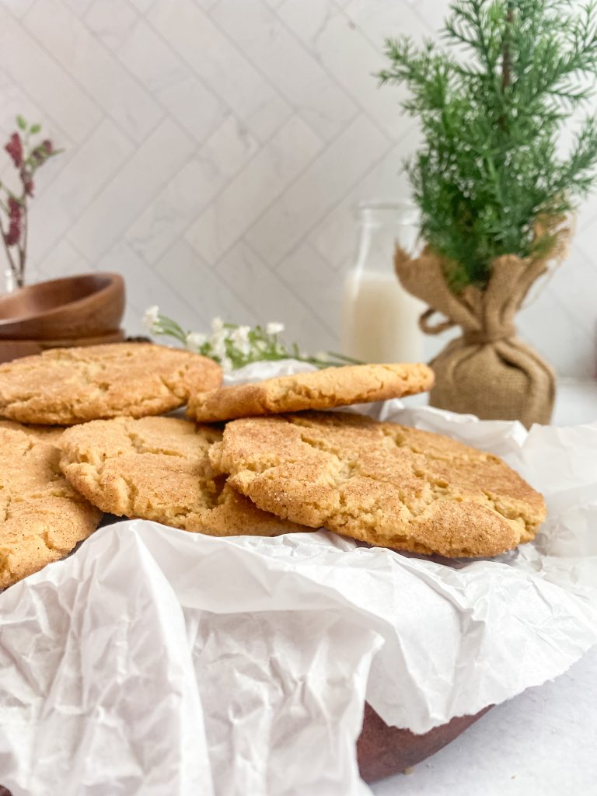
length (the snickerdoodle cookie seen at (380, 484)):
4 in.
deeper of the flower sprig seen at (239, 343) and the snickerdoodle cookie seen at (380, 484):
The flower sprig.
